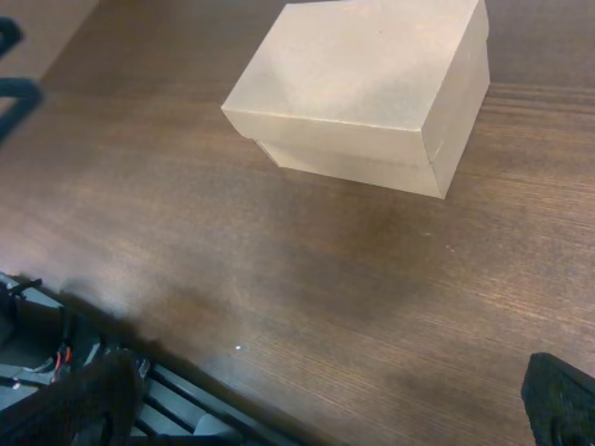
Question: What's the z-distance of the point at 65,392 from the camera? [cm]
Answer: 7.5 cm.

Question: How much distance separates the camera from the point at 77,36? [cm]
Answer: 93.5 cm.

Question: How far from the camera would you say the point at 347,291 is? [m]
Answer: 0.349 m.

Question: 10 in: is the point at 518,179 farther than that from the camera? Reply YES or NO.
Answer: YES.

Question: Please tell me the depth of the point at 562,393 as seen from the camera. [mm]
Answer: 75 mm.

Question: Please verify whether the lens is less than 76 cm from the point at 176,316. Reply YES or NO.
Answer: YES.

